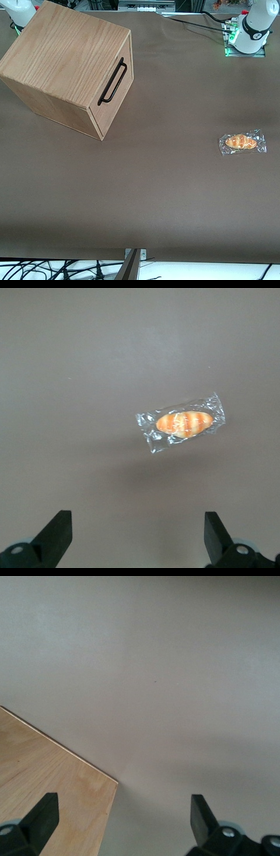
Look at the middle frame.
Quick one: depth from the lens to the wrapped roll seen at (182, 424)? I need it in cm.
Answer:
53.2 centimeters.
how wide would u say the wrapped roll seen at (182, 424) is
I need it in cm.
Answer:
8.7 centimeters.
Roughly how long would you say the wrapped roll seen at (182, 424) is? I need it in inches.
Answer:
8.0 inches.
